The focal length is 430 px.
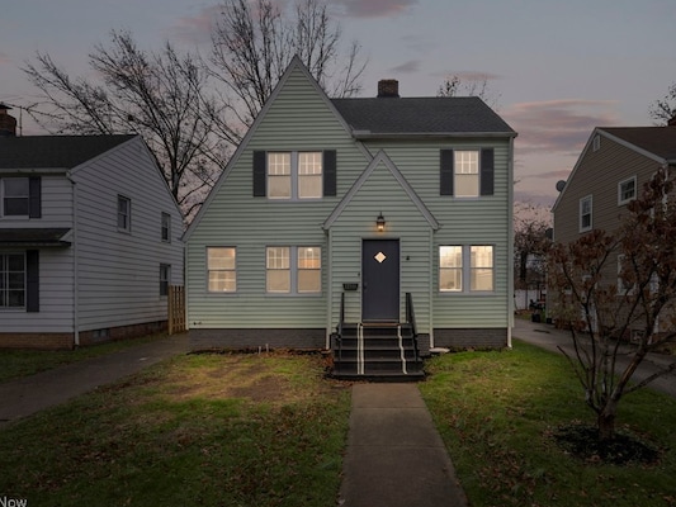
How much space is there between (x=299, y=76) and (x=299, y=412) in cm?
993

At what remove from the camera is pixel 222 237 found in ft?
43.6

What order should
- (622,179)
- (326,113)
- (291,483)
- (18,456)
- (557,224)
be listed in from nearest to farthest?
(291,483) → (18,456) → (326,113) → (622,179) → (557,224)

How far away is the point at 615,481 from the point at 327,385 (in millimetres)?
5550

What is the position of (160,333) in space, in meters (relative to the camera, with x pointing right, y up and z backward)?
(-7.82, -3.56, -19.43)

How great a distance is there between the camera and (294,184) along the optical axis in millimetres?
13216

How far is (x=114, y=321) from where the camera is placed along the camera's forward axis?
16766 mm

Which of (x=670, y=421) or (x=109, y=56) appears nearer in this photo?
(x=670, y=421)

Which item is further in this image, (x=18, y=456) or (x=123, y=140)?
(x=123, y=140)

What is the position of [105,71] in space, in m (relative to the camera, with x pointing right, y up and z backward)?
(-12.93, 10.20, -24.56)

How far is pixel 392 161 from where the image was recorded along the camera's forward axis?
518 inches

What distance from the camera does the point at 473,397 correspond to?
793cm

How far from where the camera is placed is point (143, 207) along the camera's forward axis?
63.0 ft

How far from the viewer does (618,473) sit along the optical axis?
4785 millimetres

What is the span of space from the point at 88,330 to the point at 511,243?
14.3 meters

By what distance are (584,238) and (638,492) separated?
302cm

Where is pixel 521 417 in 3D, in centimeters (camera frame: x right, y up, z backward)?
(295, -263, -669)

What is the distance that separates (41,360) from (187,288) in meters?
4.38

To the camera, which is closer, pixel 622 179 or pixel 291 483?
pixel 291 483

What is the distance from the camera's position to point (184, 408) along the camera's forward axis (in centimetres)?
753

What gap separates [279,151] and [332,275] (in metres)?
4.27

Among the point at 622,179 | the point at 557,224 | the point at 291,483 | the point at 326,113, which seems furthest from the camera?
the point at 557,224

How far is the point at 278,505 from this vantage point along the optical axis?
171 inches
